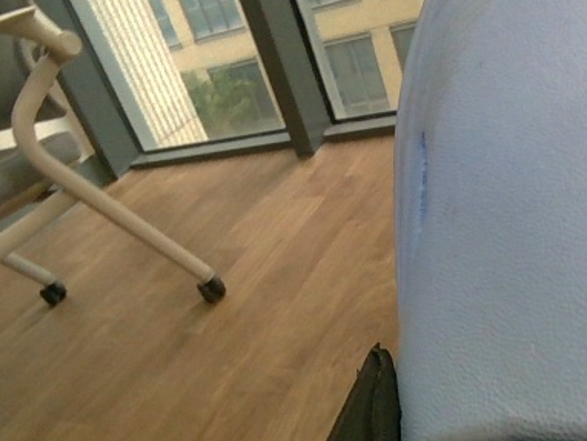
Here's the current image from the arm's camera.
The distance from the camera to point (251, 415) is 0.938 metres.
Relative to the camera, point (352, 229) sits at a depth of 1.353 metres.
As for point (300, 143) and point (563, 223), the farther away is point (300, 143).
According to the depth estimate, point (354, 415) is 0.073 metres from the camera.
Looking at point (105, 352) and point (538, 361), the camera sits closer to point (538, 361).
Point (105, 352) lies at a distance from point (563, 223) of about 1.277 metres.
